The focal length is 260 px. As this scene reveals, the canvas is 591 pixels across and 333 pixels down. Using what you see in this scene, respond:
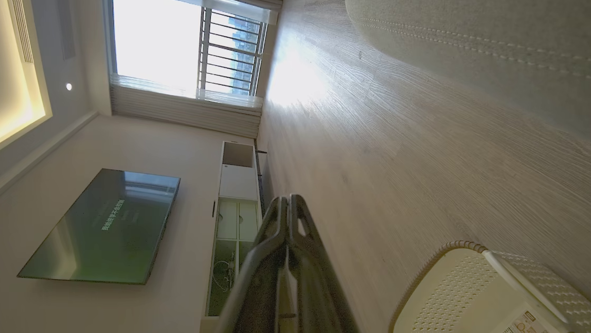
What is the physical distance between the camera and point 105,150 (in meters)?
2.704

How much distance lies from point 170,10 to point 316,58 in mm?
2569

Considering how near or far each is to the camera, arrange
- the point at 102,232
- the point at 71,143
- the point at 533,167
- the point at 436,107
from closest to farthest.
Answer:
1. the point at 533,167
2. the point at 436,107
3. the point at 102,232
4. the point at 71,143

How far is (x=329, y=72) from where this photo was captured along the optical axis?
1.355 m

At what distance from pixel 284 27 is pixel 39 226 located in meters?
2.767

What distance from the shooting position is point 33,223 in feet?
5.850

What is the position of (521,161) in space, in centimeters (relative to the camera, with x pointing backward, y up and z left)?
(-45.1, 0.9, -38.6)

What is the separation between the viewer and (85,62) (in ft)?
9.824

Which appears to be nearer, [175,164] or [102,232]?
[102,232]

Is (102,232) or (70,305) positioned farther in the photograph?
(102,232)

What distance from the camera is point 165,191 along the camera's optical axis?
2.257m

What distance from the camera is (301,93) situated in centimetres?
184.9

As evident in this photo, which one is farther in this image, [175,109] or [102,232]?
[175,109]

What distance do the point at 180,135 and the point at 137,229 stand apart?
1.740 metres

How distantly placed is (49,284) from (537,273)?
7.187ft

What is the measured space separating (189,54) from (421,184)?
354.5 cm

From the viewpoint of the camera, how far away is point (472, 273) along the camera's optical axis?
1.365 feet

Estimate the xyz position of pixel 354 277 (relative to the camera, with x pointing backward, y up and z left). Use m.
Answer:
(-0.930, -0.390, -0.205)

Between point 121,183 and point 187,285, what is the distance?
3.789ft

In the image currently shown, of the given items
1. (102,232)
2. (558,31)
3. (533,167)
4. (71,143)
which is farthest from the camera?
(71,143)

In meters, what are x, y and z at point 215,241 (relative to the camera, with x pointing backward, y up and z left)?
(-1.630, -0.468, 0.502)

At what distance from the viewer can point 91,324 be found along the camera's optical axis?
4.472 feet

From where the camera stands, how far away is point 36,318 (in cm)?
131.8
